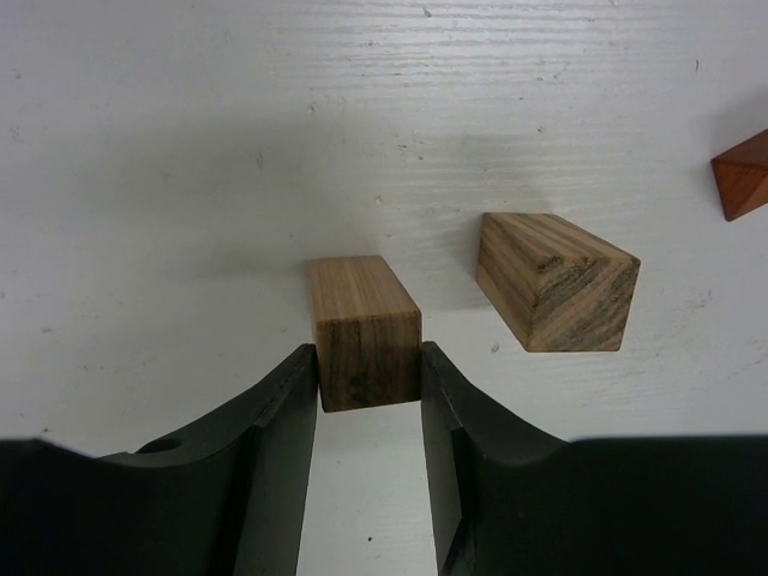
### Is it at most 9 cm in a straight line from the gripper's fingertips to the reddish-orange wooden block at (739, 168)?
No

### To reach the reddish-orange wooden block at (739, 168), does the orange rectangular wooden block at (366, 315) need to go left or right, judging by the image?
Right

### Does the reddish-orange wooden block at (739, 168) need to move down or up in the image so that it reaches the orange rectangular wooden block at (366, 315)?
Down

